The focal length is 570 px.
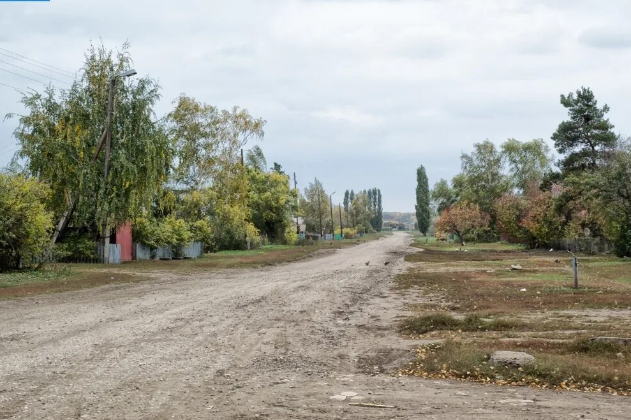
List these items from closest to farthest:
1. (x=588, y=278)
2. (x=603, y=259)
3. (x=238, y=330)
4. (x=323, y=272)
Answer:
(x=238, y=330) < (x=588, y=278) < (x=323, y=272) < (x=603, y=259)

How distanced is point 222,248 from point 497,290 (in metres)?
38.6

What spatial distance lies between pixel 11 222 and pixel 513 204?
51.6 m

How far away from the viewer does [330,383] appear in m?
7.64

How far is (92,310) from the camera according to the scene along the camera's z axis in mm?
14313

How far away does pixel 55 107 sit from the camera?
1227 inches

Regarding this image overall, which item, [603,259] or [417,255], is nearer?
[603,259]

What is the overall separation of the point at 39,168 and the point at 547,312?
2676 cm

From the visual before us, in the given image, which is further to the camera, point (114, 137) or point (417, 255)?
point (417, 255)

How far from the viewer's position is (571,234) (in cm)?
5053

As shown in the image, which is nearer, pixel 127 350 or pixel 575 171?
pixel 127 350

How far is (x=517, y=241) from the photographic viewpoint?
7052cm

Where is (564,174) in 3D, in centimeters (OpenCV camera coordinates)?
(2118, -304, 4897)

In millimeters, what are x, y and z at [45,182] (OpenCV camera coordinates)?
(-14289, -1452, 30312)

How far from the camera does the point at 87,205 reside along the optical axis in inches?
1190

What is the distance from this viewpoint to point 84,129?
31.0 metres

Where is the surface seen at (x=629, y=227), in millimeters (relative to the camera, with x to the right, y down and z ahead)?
(19136, 1050, 35103)

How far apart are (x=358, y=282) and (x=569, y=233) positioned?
34.6 metres

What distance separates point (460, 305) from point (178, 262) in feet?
75.3

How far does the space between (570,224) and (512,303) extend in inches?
1516

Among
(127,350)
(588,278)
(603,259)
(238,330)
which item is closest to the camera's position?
(127,350)

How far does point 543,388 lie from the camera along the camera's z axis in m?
7.22

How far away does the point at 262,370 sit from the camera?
830 cm
